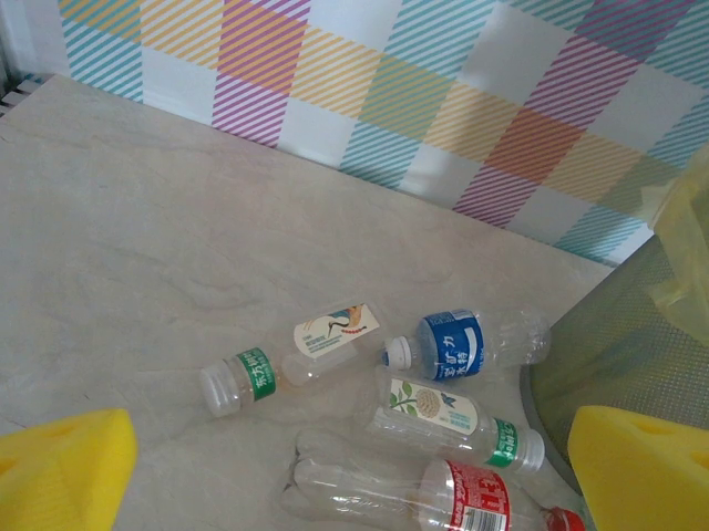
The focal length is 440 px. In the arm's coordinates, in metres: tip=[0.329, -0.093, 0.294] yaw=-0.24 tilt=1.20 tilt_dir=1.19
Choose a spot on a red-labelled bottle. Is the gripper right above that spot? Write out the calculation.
Red-labelled bottle: at (471, 498)
Going straight down, the gripper lands: below the image
Gap right in the image ~ 0.167 m
Gap up in the image ~ 0.045 m
Image right, in the arm's axes = (cos(yaw), sin(yaw)) = (cos(-0.24), sin(-0.24)) = (0.971, -0.238)
Image up, in the arm's axes = (-sin(yaw), cos(yaw)) = (0.238, 0.971)
Move = gap right * image right + gap up * image up = 0.167 * (0.971, -0.238) + 0.045 * (0.238, 0.971) = (0.173, 0.004) m
Target = tip + move = (0.329, -0.093) + (0.173, 0.004) = (0.502, -0.089) m
Distance to move = sqrt(0.173**2 + 0.004**2) = 0.173 m
Lined up (within 0.02 m)? 0.173 >= 0.02, so no
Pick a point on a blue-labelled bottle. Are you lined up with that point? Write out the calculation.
Blue-labelled bottle: at (465, 343)
Going straight down, the gripper lands: below the image
Gap right in the image ~ 0.187 m
Gap up in the image ~ 0.178 m
Image right, in the arm's axes = (cos(yaw), sin(yaw)) = (cos(-0.24), sin(-0.24)) = (0.971, -0.238)
Image up, in the arm's axes = (-sin(yaw), cos(yaw)) = (0.238, 0.971)
Move = gap right * image right + gap up * image up = 0.187 * (0.971, -0.238) + 0.178 * (0.238, 0.971) = (0.224, 0.128) m
Target = tip + move = (0.329, -0.093) + (0.224, 0.128) = (0.553, 0.035) m
Distance to move = sqrt(0.224**2 + 0.128**2) = 0.258 m
Lined up (within 0.02 m)? 0.258 >= 0.02, so no
